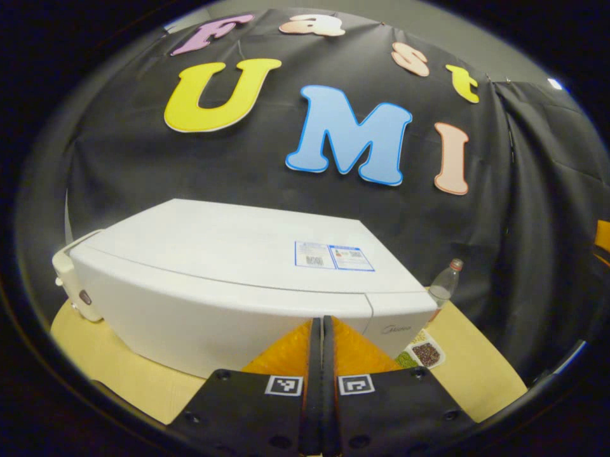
farther object (the boxy white microwave oven at x=242, y=285 | point x=218, y=116) - point x=218, y=116
point x=185, y=345 to the boxy white microwave oven at x=242, y=285 straight line - 4.7 inches
farther item, point x=185, y=345 vs point x=398, y=238 - point x=398, y=238
lens-to-point x=429, y=228 distance - 23.9 inches
viewer distance to point x=440, y=136 - 20.6 inches
point x=466, y=159 depth - 21.5 inches
